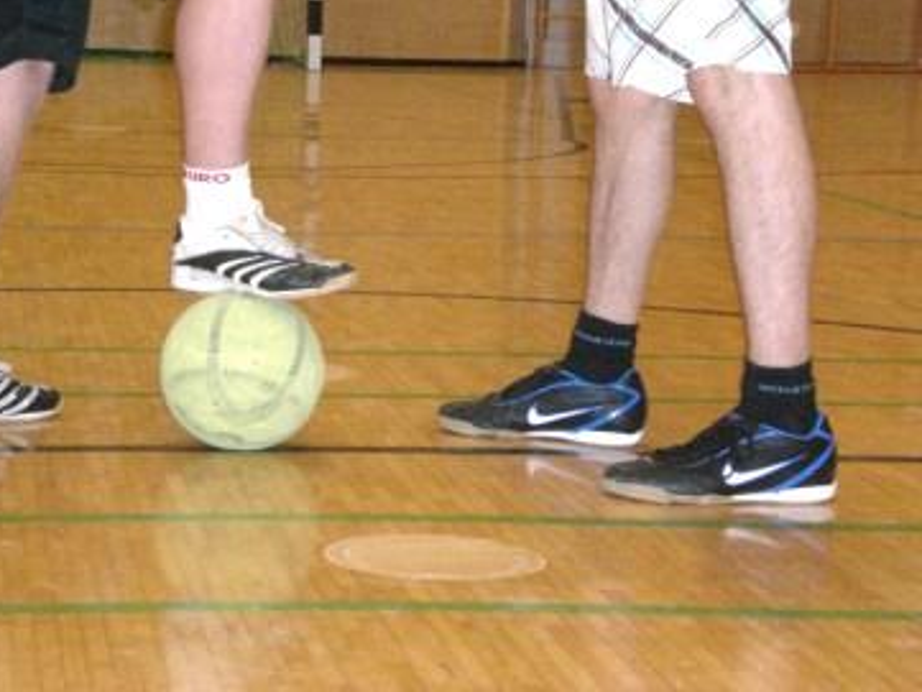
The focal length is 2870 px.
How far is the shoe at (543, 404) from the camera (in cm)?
404.6
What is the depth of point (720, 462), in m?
3.579
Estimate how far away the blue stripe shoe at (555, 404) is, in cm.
404.6
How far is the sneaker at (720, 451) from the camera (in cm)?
363.0
